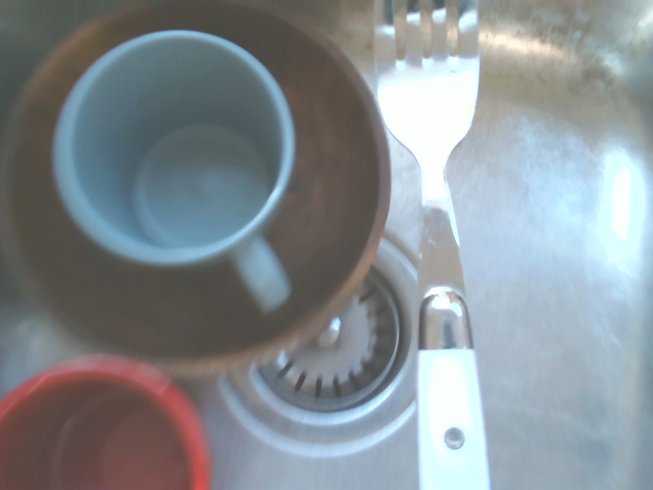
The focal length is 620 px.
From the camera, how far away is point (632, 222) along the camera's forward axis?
0.292 metres

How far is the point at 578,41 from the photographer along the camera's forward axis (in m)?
0.305

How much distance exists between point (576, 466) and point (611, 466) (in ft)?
0.051

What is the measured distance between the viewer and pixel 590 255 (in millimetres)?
290

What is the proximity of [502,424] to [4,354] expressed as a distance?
22.5 cm

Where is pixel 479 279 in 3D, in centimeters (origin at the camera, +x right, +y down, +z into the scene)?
(7.0, 1.9, 28.8)

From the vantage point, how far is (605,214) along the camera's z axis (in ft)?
0.962

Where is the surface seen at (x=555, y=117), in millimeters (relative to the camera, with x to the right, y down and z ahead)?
(110, -58, 300)

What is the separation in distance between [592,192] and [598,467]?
124mm

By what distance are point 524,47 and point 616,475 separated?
0.202 m

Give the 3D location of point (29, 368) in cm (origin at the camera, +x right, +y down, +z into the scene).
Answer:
(-13.5, 5.8, 28.2)

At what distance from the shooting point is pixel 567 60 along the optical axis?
0.305 metres

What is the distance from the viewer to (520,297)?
28.7 cm

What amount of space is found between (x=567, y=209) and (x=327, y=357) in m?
0.133

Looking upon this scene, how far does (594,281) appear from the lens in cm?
28.8

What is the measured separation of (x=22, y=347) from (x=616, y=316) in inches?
10.65

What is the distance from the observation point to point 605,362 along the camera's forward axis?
0.927 feet

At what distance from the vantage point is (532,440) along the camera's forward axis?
0.277 m
